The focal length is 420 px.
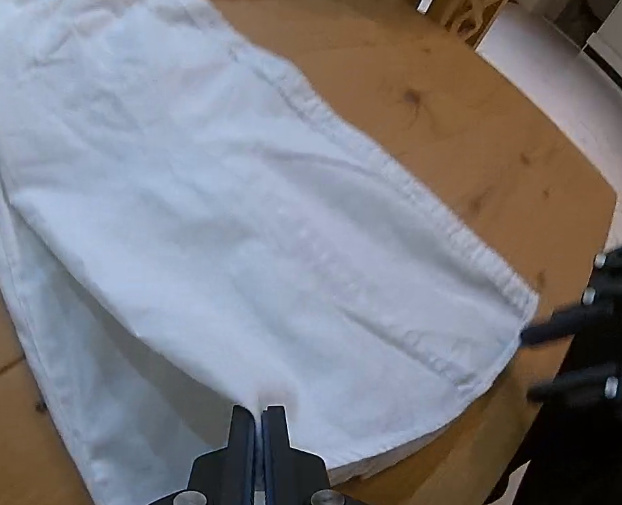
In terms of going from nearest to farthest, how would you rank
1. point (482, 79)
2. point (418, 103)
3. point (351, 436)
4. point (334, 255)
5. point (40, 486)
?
point (40, 486), point (351, 436), point (334, 255), point (418, 103), point (482, 79)

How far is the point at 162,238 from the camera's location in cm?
20.7

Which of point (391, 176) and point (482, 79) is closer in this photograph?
point (391, 176)

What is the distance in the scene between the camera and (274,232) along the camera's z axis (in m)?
0.228

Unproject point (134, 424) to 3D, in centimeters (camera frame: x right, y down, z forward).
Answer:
(-7.5, 7.3, 15.8)

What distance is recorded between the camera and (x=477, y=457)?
0.206 metres

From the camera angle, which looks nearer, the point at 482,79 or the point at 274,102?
the point at 274,102

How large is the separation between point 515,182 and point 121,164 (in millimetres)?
340

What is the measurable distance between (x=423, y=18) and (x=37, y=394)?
64.4cm

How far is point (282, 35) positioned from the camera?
373 mm

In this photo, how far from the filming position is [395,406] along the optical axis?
0.200 m

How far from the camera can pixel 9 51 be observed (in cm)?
24.0

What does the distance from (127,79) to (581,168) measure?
53.0 centimetres

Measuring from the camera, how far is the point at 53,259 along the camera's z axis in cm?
18.3

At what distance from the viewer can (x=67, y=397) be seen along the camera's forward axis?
6.05 inches

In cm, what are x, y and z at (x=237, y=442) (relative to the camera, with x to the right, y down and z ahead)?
(-1.9, 4.9, 10.0)

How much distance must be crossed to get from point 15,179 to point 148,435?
0.161 m

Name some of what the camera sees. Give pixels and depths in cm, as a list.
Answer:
- round wooden table [470, 119]: 40.4 cm
- white long-sleeved shirt [198, 201]: 22.3 cm
